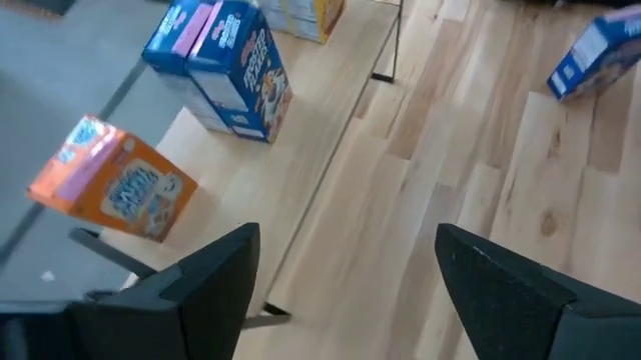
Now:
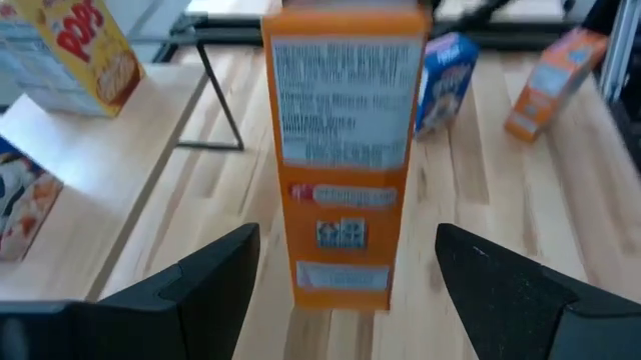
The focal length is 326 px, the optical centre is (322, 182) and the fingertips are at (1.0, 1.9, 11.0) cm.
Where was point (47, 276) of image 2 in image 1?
[291, 159]
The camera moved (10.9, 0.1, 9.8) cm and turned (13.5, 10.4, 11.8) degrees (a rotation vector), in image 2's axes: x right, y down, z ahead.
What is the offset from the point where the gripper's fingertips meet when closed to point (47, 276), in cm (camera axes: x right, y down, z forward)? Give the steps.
Same point in image 1: (291, 159)
Lens distortion: small
With the camera's turn undone = (291, 159) rotated by (-13.5, -10.4, -11.8) degrees = (233, 250)
Parallax in x = 233 - 47 = 186 px
Pixels from centre = 233 - 322 = -89 px
Depth = (focal length × move right - pixels from centre × move ahead) / parallax = (326 × 10.9 - (-89) × 9.8) / 186 = (3553.4 - (-872.2)) / 186 = 4425.6 / 186 = 23.8 cm
Right of the camera ≈ -20.4 cm
Down from the camera ≈ 7.0 cm
Offset = (right, down, depth) - fingertips = (-20.4, 7.0, 23.8) - (1.0, 1.9, 11.0) = (-21.4, 5.1, 12.8) cm
Between the fingers? no
